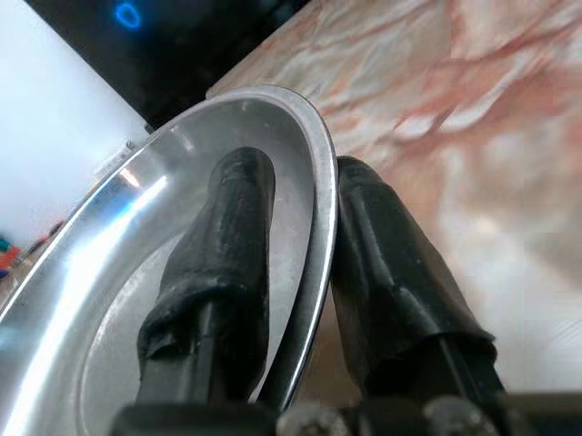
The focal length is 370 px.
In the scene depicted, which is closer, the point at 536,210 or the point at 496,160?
the point at 536,210

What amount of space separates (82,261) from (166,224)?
0.183 ft

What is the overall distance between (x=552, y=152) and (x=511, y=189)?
0.081 ft

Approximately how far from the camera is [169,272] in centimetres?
6.5

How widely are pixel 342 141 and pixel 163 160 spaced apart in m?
0.147

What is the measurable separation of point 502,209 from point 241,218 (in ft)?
0.426

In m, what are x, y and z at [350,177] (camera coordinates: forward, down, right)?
(0.083, -0.008, 0.013)

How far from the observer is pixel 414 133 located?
0.239 m

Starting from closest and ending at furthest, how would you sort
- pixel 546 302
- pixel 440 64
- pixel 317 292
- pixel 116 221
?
pixel 317 292 → pixel 546 302 → pixel 116 221 → pixel 440 64

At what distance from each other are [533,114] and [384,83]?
0.172 m

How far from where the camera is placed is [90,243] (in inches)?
8.46

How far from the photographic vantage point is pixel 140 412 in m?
0.053

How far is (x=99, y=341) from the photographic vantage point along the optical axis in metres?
0.183

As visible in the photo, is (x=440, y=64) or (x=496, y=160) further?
(x=440, y=64)

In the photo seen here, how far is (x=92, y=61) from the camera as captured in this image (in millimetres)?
1051

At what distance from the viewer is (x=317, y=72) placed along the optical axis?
509mm

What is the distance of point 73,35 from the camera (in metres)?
1.006

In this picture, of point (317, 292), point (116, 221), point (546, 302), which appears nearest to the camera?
point (317, 292)

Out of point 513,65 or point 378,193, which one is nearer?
point 378,193

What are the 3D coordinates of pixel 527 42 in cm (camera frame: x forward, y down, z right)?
(23.7, -11.0, 15.3)

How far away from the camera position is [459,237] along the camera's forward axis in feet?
0.509

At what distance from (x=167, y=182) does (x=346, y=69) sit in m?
0.311

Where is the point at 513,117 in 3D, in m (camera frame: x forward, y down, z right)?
(0.191, -0.049, 0.116)
